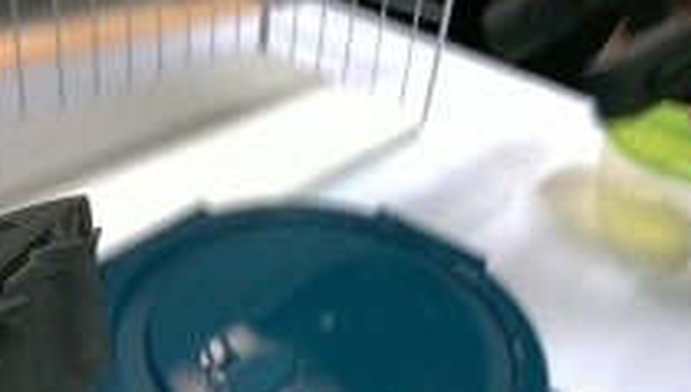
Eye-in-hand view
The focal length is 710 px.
pixel x=455, y=60 z-depth (mm):
645
depth at the yellow-green lid located at x=672, y=143 (mm):
426
depth to pixel x=518, y=110 (mm):
572
the dark teal clip lid located at x=324, y=377 / the yellow-green lid located at x=672, y=143 distance (mm):
311
more distant of pixel x=208, y=51 / the dark teal clip lid located at x=324, y=377:
pixel x=208, y=51
pixel x=324, y=344 z-depth (mm):
221
farther of pixel x=491, y=77 and pixel x=307, y=209:
pixel x=491, y=77
